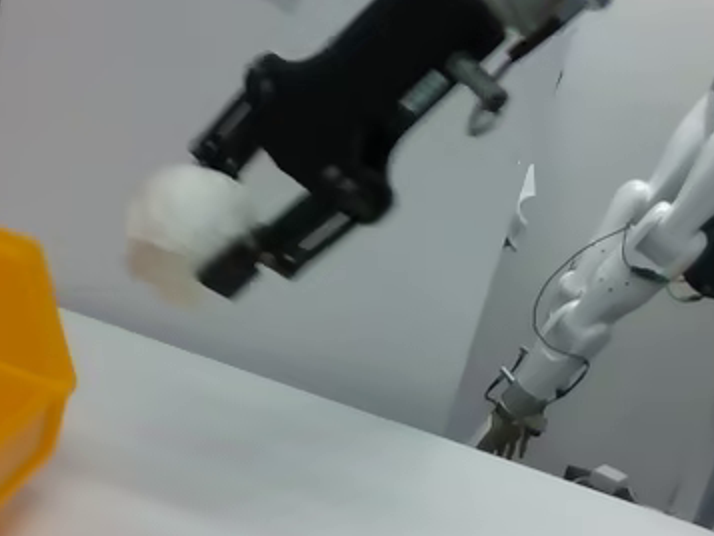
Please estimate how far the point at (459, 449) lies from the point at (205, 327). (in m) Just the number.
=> 0.21
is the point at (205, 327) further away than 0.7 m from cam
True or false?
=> True.
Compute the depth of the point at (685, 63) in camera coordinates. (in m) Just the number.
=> 2.56
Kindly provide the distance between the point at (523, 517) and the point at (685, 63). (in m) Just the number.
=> 1.98
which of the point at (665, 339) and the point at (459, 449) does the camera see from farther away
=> point at (665, 339)
